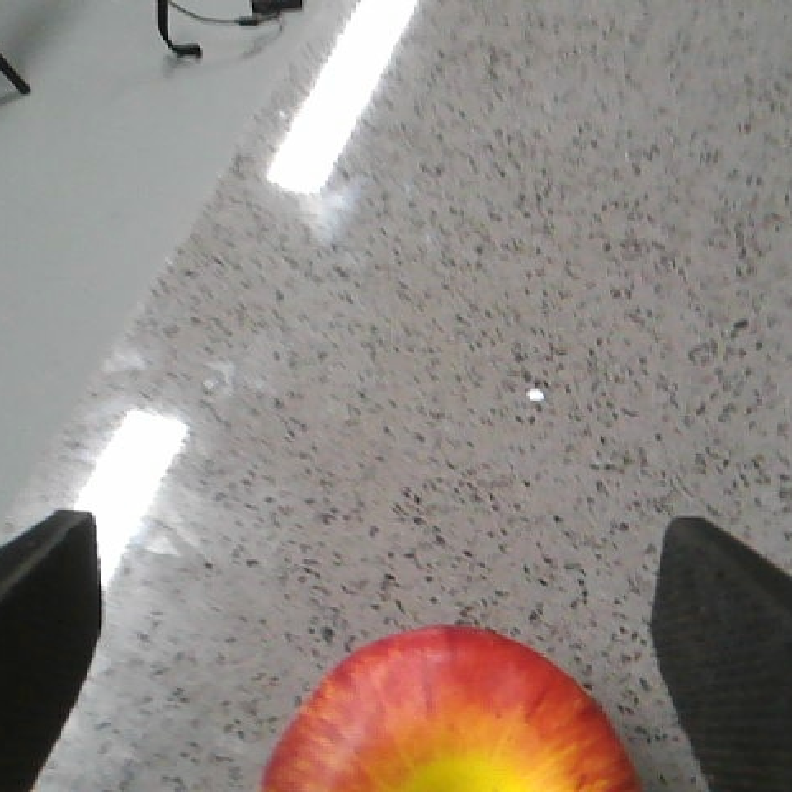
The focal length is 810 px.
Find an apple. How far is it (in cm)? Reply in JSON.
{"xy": [433, 708], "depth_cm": 14.8}
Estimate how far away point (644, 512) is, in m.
0.227
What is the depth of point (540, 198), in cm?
28.2
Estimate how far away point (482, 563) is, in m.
0.222
